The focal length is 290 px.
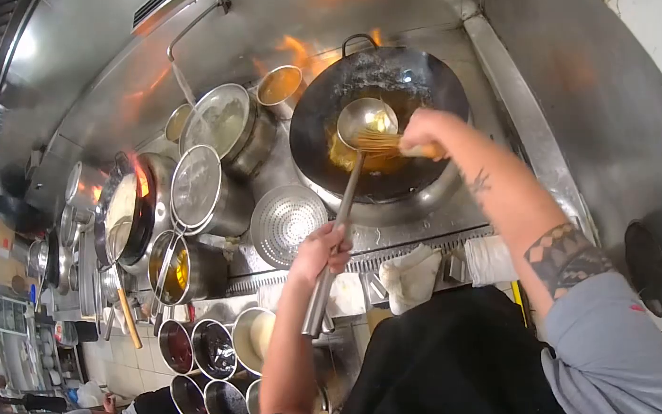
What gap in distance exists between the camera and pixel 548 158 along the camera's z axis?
1.969ft

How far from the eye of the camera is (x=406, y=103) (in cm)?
74.7

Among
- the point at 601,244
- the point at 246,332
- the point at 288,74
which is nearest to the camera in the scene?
the point at 601,244

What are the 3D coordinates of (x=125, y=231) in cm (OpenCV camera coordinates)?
(-77.5, 8.3, 87.8)

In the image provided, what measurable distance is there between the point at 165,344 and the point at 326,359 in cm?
60.2

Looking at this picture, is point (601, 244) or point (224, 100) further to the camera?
point (224, 100)

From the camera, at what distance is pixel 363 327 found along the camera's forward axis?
1358 mm

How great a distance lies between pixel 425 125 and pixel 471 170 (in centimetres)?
14.4

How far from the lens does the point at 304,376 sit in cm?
38.4

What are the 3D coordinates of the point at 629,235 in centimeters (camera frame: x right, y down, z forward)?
(52.8, 5.1, 31.2)

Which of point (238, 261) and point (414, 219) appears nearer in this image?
point (414, 219)

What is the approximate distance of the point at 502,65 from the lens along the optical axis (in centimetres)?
71.4

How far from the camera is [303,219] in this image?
814mm

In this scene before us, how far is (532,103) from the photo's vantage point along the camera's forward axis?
63.5 cm

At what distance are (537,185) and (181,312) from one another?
102.4 centimetres

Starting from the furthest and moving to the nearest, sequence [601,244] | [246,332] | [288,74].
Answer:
1. [288,74]
2. [246,332]
3. [601,244]

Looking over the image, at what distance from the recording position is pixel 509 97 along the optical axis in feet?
2.29

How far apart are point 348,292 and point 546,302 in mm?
528

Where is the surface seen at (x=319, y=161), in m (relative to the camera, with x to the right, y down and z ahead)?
(-0.030, -0.114, 0.734)

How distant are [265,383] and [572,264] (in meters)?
0.43

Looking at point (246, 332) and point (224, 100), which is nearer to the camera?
point (246, 332)

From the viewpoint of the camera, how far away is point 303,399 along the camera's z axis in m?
0.37

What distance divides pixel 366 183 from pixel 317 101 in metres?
0.26
